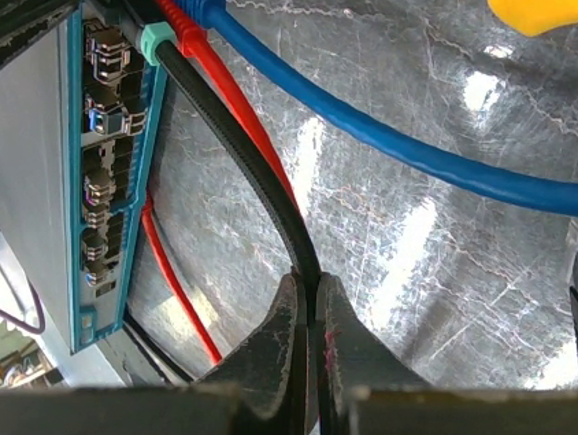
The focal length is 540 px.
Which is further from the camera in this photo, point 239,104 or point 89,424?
point 239,104

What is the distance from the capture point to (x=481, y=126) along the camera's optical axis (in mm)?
132

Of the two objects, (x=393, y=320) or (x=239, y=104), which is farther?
(x=393, y=320)

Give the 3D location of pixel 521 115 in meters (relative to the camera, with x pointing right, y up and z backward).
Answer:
(0.055, 0.024, -0.123)

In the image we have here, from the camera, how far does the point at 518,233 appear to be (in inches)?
5.41

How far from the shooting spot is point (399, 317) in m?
0.19

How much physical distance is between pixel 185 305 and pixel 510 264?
22.5 centimetres

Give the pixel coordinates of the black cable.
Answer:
(251, 159)

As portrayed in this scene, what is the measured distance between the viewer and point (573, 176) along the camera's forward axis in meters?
0.12

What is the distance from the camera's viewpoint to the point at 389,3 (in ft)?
0.45

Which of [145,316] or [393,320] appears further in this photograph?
[145,316]

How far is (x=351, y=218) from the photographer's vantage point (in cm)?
18.7

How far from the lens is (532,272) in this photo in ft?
0.46

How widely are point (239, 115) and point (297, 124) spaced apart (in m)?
0.04

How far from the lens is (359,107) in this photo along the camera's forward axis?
0.16 m

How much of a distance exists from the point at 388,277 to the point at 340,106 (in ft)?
0.26

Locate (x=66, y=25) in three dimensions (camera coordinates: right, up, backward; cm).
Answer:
(-6.8, 5.9, -16.7)

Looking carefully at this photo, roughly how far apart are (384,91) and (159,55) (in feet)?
0.21
